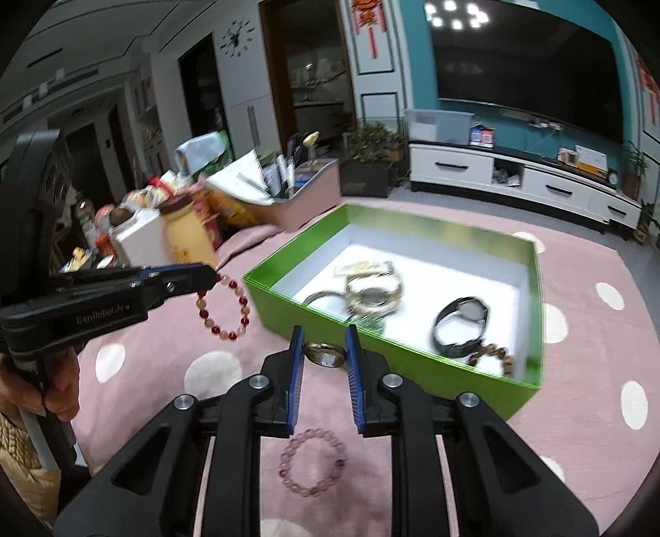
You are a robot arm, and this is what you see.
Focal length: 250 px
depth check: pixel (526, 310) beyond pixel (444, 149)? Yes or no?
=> No.
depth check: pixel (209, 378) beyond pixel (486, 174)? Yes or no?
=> No.
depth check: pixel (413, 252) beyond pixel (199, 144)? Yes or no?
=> No.
